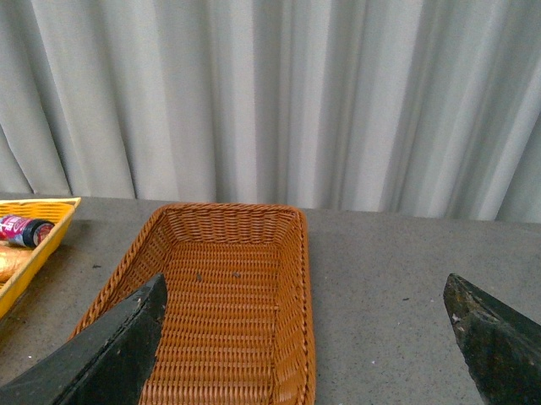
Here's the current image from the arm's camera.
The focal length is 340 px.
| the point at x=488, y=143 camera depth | 24.6 inches |
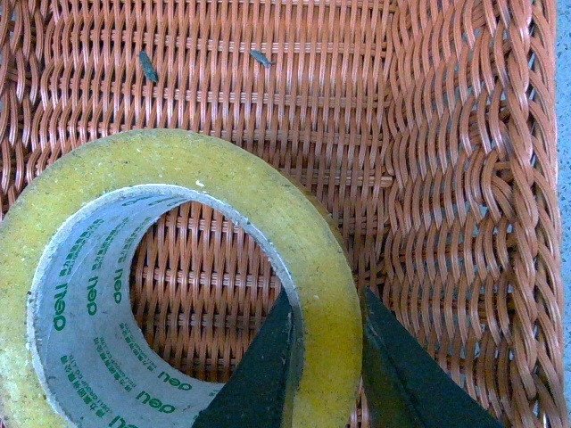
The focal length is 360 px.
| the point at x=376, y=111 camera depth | 6.6 inches |
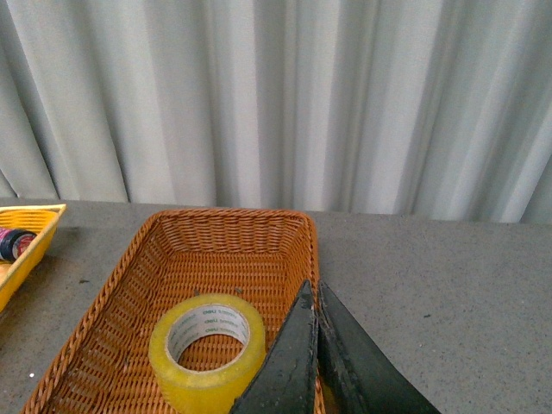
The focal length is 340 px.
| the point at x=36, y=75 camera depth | 20.8 inches |
